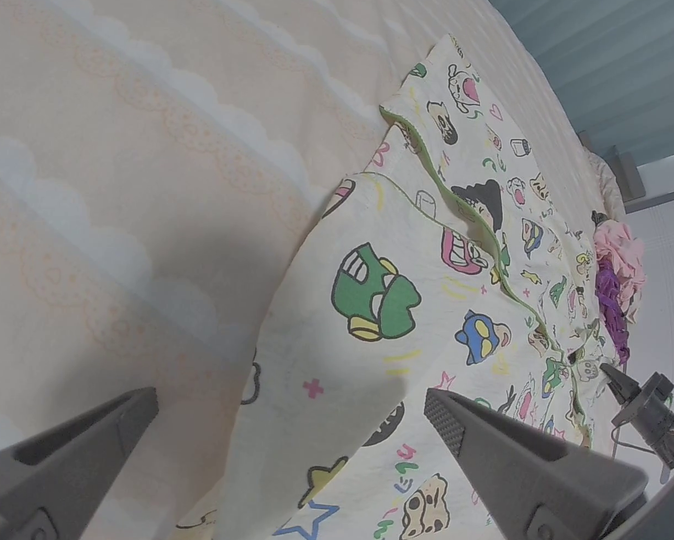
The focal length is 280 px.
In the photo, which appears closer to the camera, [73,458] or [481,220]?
[73,458]

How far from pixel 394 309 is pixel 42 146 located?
6.66 inches

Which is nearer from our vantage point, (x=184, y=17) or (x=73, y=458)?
(x=73, y=458)

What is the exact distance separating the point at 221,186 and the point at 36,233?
73 millimetres

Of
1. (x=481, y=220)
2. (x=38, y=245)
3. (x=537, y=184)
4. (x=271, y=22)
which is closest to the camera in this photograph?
(x=38, y=245)

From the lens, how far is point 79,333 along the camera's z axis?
7.0 cm

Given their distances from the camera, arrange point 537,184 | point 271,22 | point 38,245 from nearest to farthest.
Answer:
point 38,245 < point 271,22 < point 537,184

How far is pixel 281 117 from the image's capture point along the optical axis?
129 mm

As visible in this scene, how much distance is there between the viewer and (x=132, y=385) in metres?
0.077

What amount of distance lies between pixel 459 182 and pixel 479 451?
0.182 m

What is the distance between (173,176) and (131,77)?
54mm

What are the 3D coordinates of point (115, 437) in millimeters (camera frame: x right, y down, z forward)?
(-57, 47, 56)

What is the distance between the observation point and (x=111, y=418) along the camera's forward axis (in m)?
0.056

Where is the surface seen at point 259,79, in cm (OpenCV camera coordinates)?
(-3.7, -9.9, 12.5)

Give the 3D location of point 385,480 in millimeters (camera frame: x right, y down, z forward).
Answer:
(27, 104, 124)

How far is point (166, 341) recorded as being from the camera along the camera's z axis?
8.7 cm

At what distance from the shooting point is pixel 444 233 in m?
0.181

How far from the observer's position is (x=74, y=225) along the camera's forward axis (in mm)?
72

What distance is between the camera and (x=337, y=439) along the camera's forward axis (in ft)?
0.330

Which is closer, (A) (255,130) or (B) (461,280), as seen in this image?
(A) (255,130)

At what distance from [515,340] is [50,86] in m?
0.334

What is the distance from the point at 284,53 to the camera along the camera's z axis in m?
0.139
